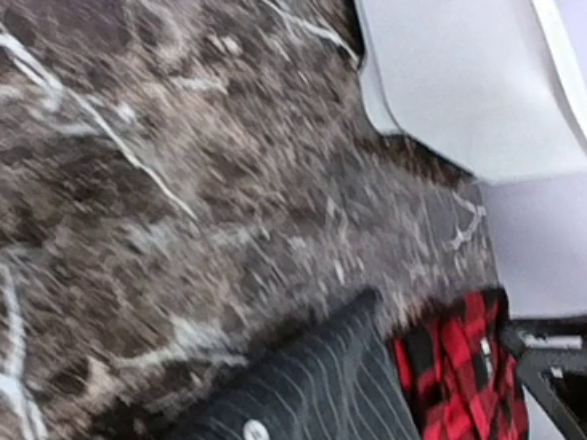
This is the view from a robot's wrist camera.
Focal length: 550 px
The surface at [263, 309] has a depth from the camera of 0.301 meters.
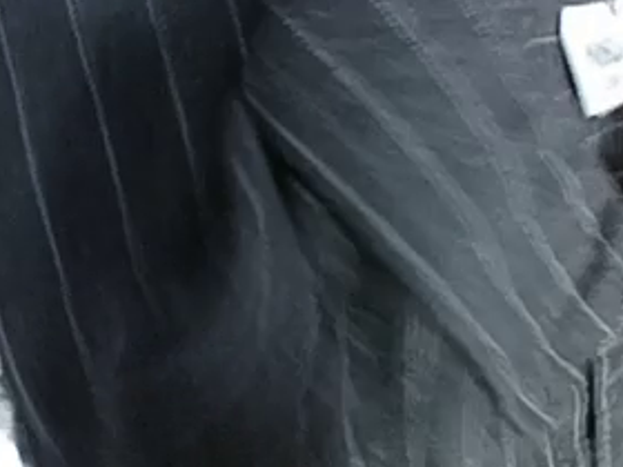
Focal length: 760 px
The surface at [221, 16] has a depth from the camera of 0.134 meters.
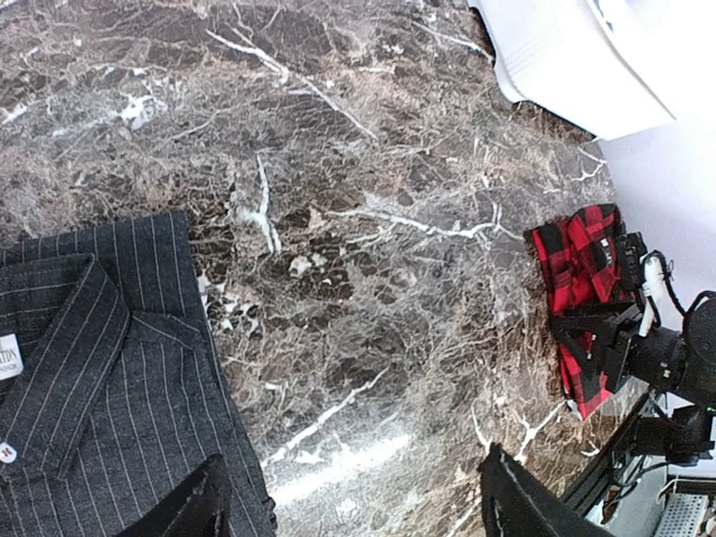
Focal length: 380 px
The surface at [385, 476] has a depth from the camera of 0.259 meters.
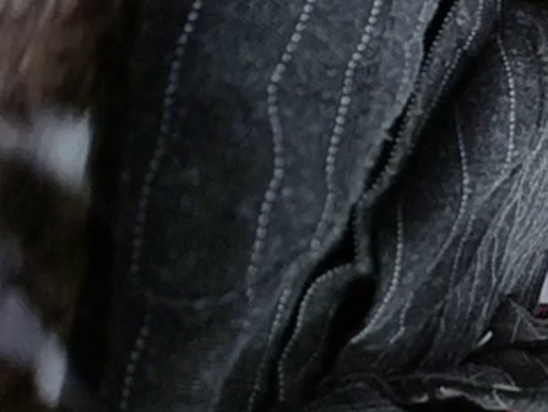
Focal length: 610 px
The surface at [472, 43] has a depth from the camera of 0.125 meters.
